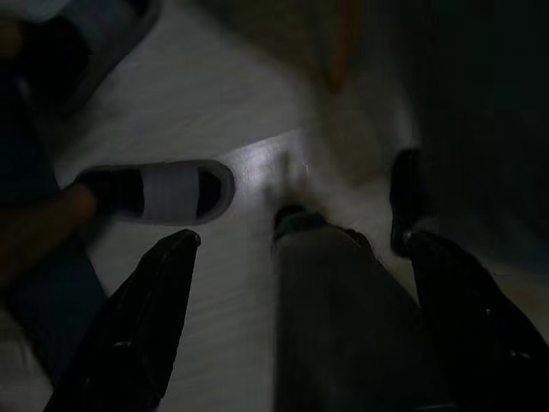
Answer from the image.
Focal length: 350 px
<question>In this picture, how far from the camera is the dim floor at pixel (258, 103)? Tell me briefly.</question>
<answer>The distance between the lens and the dim floor at pixel (258, 103) is 21.5 in.</answer>
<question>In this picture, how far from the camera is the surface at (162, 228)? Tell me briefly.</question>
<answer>The distance between the lens and the surface at (162, 228) is 22.4 in.</answer>
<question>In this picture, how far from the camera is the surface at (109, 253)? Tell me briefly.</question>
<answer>The distance between the lens and the surface at (109, 253) is 22.5 in.</answer>
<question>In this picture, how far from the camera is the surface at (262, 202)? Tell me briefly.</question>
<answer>The distance between the lens and the surface at (262, 202) is 22.5 in.</answer>
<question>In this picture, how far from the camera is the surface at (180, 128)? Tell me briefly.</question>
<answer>The distance between the lens and the surface at (180, 128) is 21.6 in.</answer>
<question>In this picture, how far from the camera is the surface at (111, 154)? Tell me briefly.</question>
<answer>The distance between the lens and the surface at (111, 154) is 21.7 in.</answer>
